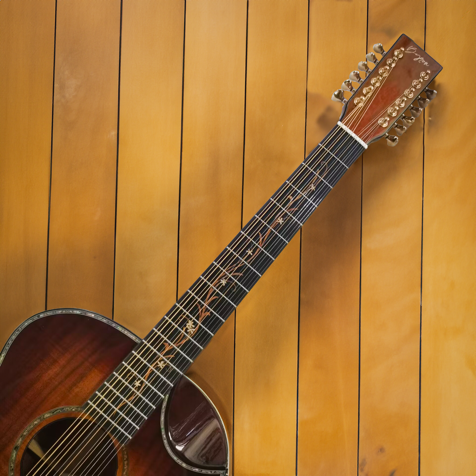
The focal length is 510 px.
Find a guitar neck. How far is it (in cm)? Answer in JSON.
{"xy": [220, 289], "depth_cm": 61.7}
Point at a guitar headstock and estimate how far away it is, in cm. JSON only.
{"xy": [388, 91], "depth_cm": 66.1}
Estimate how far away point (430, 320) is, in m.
0.741
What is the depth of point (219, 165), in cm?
74.1
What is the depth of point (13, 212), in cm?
73.1
